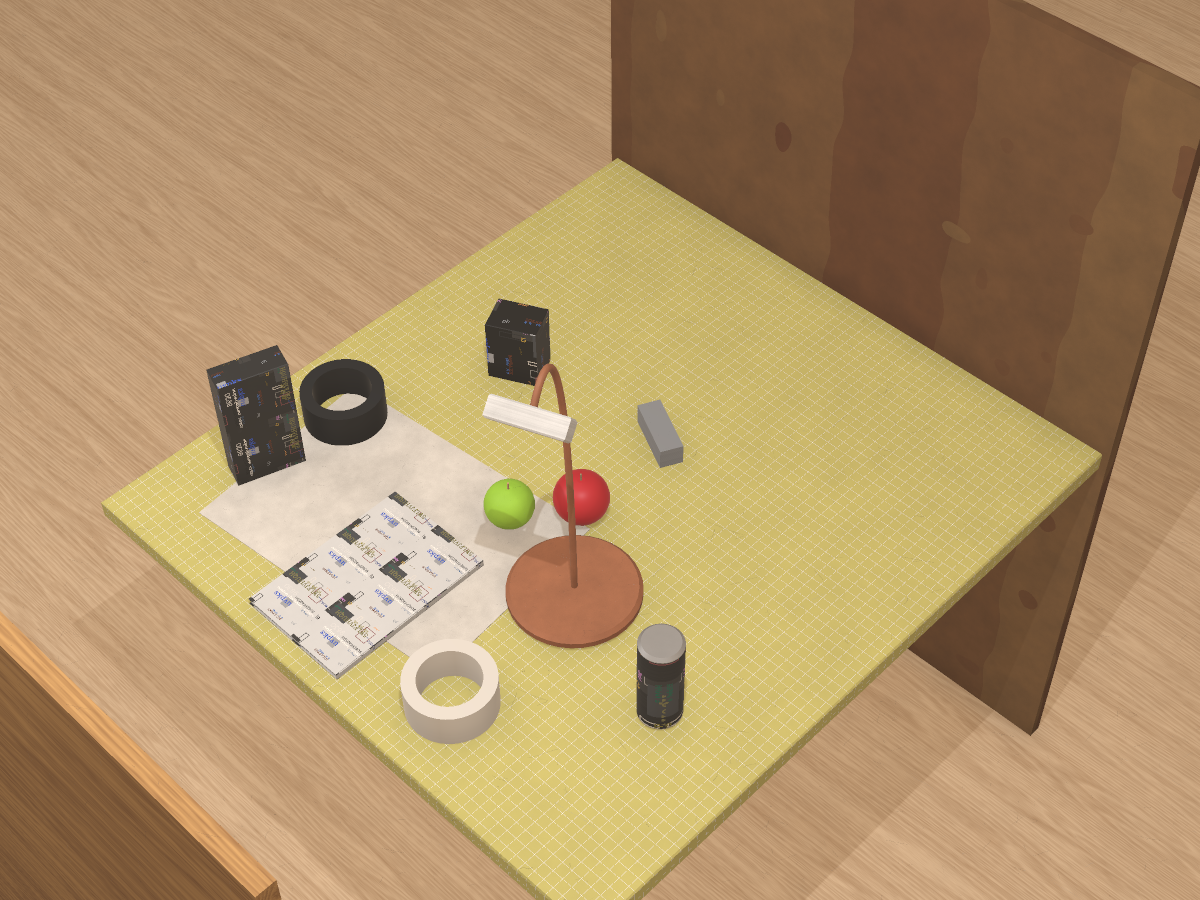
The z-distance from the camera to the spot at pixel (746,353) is 2.54 m.
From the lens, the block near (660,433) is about 2.40 m away.
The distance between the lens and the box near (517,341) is 2.45 m.
